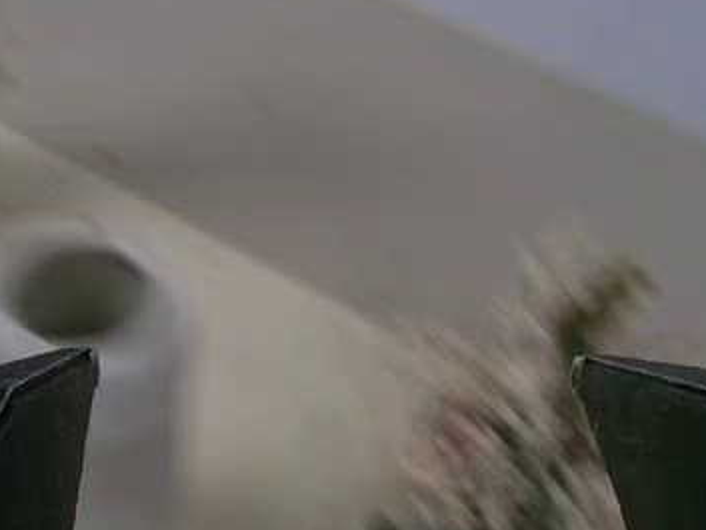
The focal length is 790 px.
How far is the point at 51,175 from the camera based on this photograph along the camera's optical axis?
39.7 centimetres

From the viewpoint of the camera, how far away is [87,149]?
0.42m

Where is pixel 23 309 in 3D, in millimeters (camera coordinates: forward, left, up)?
(151, 66, -9)

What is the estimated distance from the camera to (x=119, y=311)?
168 mm

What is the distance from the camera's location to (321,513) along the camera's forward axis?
0.970ft

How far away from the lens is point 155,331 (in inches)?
6.23

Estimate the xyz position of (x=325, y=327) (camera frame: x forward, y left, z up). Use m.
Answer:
(0.381, 0.014, -0.030)

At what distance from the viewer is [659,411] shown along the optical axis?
0.290 feet

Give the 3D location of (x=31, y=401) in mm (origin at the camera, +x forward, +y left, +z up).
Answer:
(76, 32, -14)

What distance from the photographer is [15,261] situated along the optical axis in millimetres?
156

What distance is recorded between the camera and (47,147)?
0.41 meters

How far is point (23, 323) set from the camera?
0.488 ft
